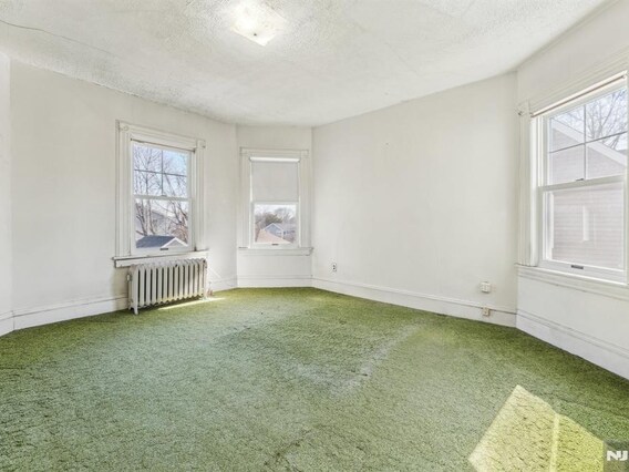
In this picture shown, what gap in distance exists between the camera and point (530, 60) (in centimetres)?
296

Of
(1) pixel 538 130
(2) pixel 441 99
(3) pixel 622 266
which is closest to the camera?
(3) pixel 622 266

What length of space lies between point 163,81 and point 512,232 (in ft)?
13.5

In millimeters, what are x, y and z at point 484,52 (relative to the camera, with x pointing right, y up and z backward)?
(1560, 1679, -2839)

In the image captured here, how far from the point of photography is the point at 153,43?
2749mm

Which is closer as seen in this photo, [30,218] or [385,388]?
[385,388]

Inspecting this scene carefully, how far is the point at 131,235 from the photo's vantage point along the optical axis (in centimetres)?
397

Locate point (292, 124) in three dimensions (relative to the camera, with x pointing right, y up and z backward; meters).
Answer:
(-0.34, 1.78, -5.02)

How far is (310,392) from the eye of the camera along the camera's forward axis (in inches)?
77.4

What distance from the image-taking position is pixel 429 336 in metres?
2.98

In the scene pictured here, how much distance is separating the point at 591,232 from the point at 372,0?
8.15 ft

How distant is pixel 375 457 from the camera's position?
1.42 metres

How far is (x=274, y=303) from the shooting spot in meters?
4.21

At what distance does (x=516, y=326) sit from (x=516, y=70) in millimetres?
2621

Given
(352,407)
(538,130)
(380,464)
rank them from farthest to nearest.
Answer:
(538,130)
(352,407)
(380,464)

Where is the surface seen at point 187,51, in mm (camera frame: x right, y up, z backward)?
(-1154, 1682, -2868)

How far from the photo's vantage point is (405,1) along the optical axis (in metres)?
2.19

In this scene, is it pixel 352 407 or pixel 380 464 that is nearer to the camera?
pixel 380 464

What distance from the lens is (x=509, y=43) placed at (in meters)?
2.70

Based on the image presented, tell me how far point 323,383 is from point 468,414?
0.87 metres

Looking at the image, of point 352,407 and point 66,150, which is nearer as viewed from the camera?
point 352,407

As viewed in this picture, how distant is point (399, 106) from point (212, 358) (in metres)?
3.68

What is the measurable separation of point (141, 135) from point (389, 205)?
11.0 ft
